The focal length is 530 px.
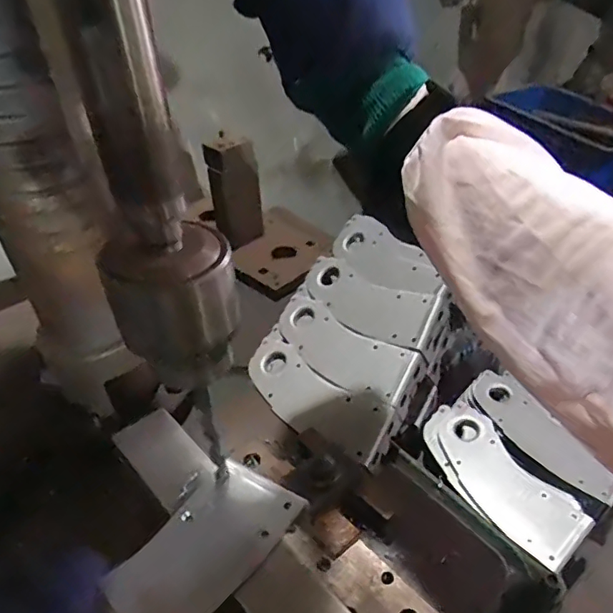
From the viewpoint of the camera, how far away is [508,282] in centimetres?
25.2

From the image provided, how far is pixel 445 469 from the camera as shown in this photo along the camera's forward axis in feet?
1.645

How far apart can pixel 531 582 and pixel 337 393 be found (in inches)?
9.18

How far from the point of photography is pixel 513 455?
19.33 inches

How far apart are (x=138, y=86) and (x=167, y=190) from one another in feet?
0.119

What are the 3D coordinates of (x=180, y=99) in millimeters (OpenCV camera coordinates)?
(-273, -452, 1255)

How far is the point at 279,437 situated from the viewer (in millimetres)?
497

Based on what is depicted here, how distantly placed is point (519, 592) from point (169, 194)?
39.8cm

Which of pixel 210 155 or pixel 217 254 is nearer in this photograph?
pixel 217 254

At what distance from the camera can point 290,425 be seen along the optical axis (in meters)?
0.505

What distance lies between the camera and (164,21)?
1141mm

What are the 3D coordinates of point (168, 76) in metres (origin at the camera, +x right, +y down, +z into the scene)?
(-0.288, -0.483, 1.214)

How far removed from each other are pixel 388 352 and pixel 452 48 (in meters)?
1.486

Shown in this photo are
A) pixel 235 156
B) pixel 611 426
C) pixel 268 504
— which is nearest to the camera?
pixel 611 426

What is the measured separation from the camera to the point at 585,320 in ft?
0.743

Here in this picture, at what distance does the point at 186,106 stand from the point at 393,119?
1074 mm

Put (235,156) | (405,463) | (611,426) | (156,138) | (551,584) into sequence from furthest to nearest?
(235,156) → (405,463) → (551,584) → (611,426) → (156,138)

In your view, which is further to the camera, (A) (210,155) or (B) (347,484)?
(A) (210,155)

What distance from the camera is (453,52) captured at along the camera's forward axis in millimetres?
1698

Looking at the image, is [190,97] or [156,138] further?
[190,97]

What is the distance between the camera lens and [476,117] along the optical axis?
28.0cm

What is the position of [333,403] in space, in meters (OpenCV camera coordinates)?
(0.026, 0.093, 0.500)

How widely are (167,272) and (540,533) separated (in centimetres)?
39.4
